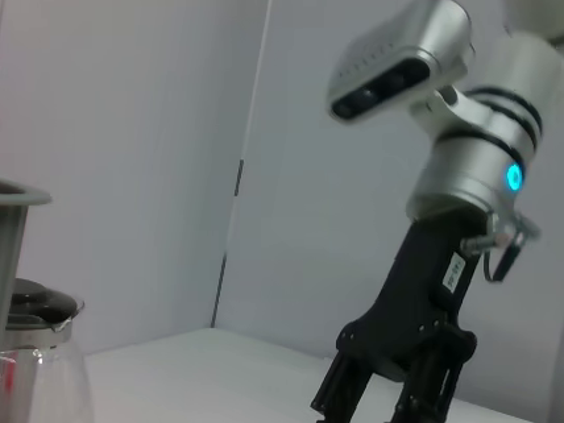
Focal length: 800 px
The teapot at (28, 411) appears at a camera distance of 444 millimetres.
The spot at (199, 116) appears at a camera distance of 879 millimetres.
The spot at (328, 139) appears at a camera distance of 941 millimetres.
The spot at (315, 49) appears at a camera distance of 954 millimetres.
The spot at (251, 183) appears at a camera distance of 974 millimetres.
The spot at (343, 297) appears at a camera distance of 926 millimetres.
